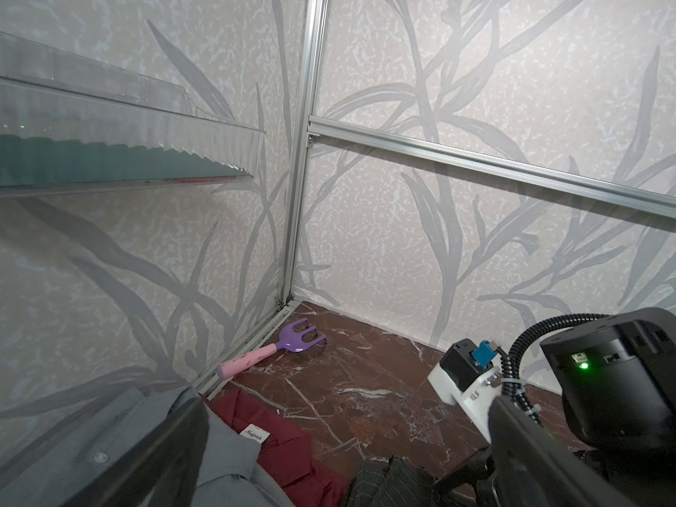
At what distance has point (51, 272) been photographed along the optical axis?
0.926 ft

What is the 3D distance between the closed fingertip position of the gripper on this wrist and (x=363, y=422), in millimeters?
406

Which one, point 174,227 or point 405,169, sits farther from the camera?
point 405,169

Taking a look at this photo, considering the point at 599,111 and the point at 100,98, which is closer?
the point at 100,98

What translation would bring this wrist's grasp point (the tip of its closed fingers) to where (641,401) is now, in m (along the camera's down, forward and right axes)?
(0.025, 0.054, 0.162)

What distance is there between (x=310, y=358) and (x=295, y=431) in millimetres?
158

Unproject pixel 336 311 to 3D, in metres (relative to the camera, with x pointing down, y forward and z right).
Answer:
(0.135, 0.708, -0.001)

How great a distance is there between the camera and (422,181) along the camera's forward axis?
0.587m

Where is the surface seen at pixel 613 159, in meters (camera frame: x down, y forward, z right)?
(-0.152, 0.474, 0.479)

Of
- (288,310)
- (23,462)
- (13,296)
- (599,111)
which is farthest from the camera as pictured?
(288,310)

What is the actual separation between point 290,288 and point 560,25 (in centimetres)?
72.0

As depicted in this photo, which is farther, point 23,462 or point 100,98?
point 23,462

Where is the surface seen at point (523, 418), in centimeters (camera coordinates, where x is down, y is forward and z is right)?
(4.3, 7.7, 5.2)

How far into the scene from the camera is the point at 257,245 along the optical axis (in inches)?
23.81

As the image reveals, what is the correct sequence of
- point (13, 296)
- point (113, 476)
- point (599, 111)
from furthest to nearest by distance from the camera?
point (599, 111), point (13, 296), point (113, 476)

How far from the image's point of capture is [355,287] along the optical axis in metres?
0.710

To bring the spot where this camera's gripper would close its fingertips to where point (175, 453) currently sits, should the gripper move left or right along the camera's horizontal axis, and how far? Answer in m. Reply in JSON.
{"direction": "left", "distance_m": 0.047}

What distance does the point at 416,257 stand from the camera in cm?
63.8

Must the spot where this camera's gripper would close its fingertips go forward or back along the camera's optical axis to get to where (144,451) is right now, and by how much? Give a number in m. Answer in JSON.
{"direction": "back", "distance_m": 0.022}

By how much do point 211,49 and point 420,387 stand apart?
1.974 feet

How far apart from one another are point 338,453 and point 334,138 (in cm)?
54.4

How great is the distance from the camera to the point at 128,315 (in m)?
0.371

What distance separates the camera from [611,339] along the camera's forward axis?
0.158 m

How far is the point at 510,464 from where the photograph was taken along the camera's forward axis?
0.081m

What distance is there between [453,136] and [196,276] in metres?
0.522

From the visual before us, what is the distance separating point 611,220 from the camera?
1.640 ft

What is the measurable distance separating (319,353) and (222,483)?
12.45 inches
